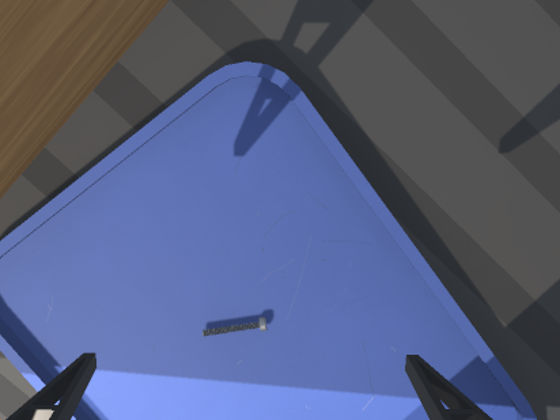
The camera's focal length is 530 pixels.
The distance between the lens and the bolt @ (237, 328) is 22.2 cm.
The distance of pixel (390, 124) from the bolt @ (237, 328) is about 10.4 cm.
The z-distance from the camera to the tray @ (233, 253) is 21.9 cm.
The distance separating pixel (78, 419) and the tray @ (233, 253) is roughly 10.0 cm.
